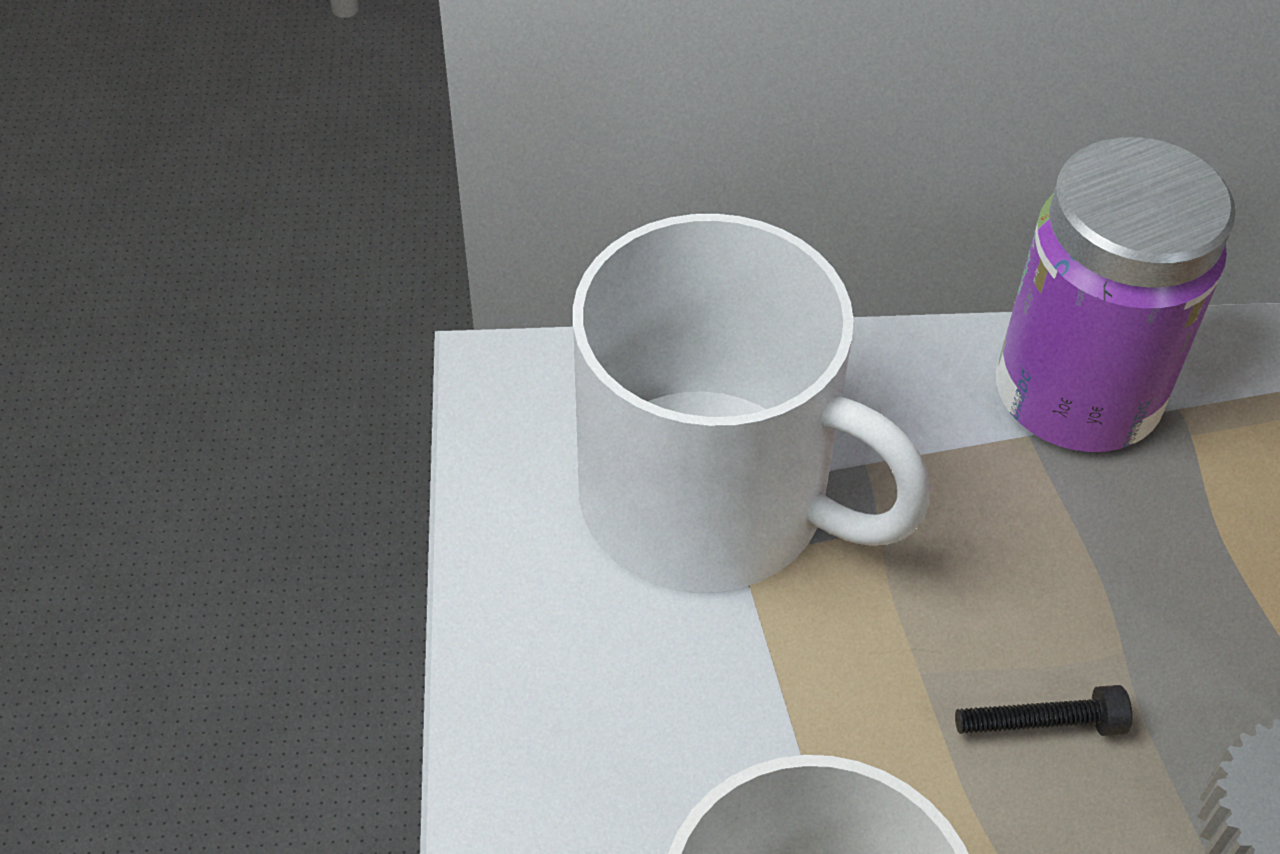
1. Estimate the distance from the camera to the bolt @ x=1095, y=711. Report lengths in mm. Answer in a sentence.
The distance between the lens and the bolt @ x=1095, y=711 is 514 mm.
2. What is the distance between the camera and the jar @ x=1114, y=292? Report lengths in mm. Answer in a sentence.
From the viewpoint of this photo, the jar @ x=1114, y=292 is 521 mm away.
3. Checking: how far is the spot at x=753, y=313 from my camera right now? Report lengths in mm. Answer in a sentence.
From the viewpoint of this photo, the spot at x=753, y=313 is 559 mm away.
4. Depth to the mug @ x=721, y=355, please. Report lengths in mm. Answer in a sentence.
The picture puts the mug @ x=721, y=355 at a depth of 581 mm.
5. Which is the more faraway one, the spot at x=576, y=222 or the spot at x=1111, y=372? Answer in a sentence.
Measured from the camera, the farther of the spot at x=576, y=222 and the spot at x=1111, y=372 is the spot at x=576, y=222.
6. Work out how far the spot at x=822, y=428 is from the camera's viewpoint. Report lengths in mm. Answer in a sentence.
Relative to the camera, the spot at x=822, y=428 sits at a depth of 508 mm.
7. How far does the spot at x=1057, y=374 lie from the point of view of this shot? Report lengths in mm. Answer in a sentence.
Looking through the camera, the spot at x=1057, y=374 is about 557 mm away.
